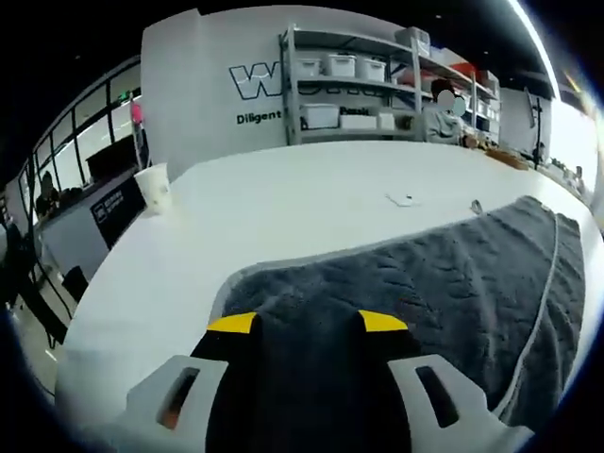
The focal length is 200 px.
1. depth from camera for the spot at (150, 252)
approx. 0.198 meters
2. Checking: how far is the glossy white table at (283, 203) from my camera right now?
approx. 0.283 meters
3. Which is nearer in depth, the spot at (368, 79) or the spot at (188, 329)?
the spot at (188, 329)
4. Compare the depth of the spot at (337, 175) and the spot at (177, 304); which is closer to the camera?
the spot at (177, 304)
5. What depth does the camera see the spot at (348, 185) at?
approx. 0.327 meters
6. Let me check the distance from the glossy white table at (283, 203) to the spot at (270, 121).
approx. 2.231 meters
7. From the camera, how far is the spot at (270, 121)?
approx. 2.120 meters
